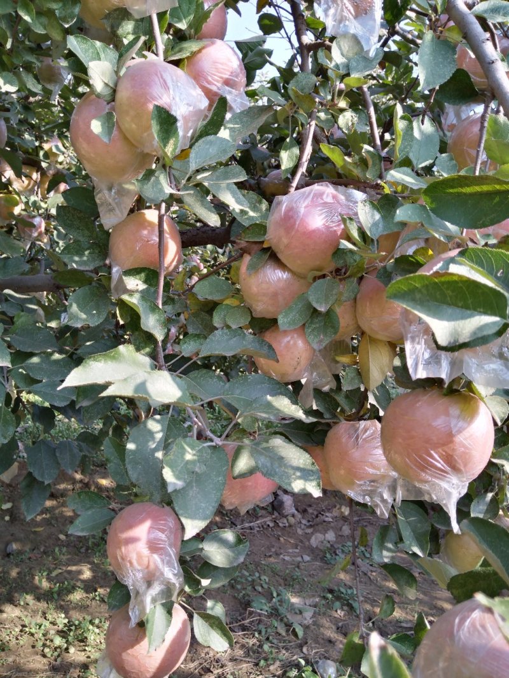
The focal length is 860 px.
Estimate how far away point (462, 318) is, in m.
0.475
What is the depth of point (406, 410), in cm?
61.2
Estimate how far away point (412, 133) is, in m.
0.722
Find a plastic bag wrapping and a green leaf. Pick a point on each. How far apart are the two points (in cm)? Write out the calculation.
Plastic bag wrapping: at (437, 445), depth ≈ 59.9 cm
Green leaf: at (202, 492), depth ≈ 59.1 cm
Gap in the image plane ≈ 16.6 cm
Depth gap = 59.9 - 59.1 = 0.8 cm
Distance = sqrt(gap in the image plane^2 + depth gap^2) = sqrt(16.6^2 + 0.8^2) = 16.6 cm
